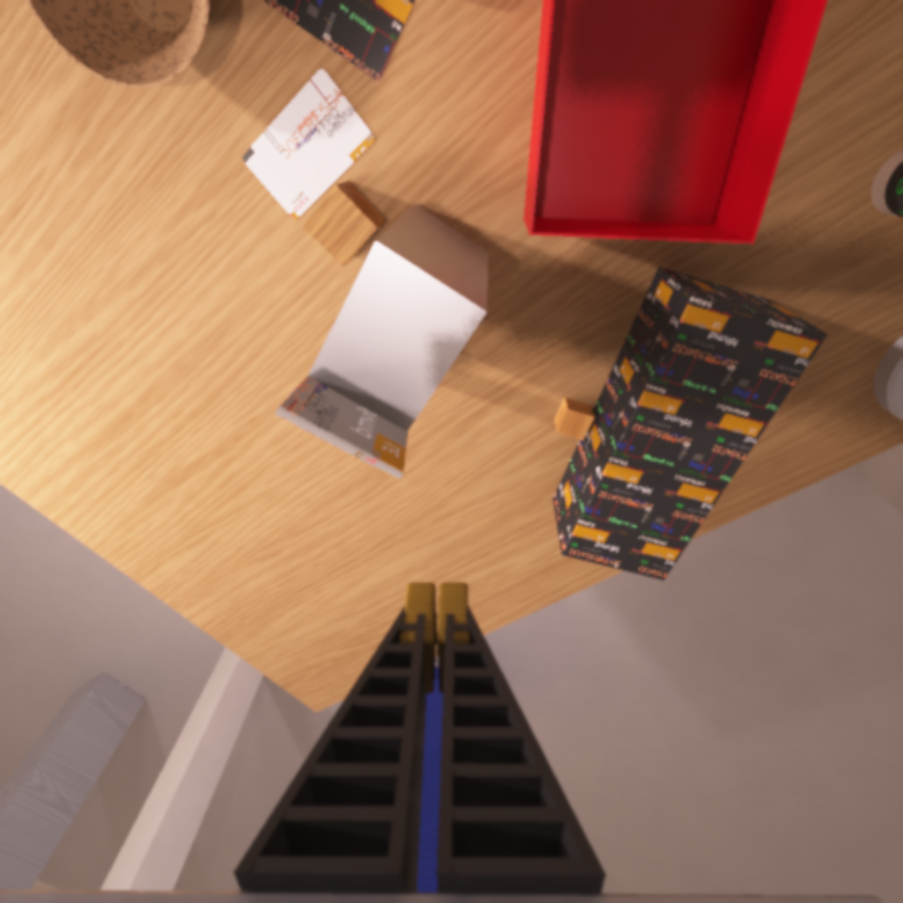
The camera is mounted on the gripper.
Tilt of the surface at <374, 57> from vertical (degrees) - 90 degrees
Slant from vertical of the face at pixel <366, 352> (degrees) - 90 degrees
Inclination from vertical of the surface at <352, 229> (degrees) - 90 degrees
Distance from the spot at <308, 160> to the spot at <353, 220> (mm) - 64mm
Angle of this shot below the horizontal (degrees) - 59 degrees
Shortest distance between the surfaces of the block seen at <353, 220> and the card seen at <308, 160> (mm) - 6mm
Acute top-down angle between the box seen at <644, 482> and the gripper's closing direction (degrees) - 74 degrees
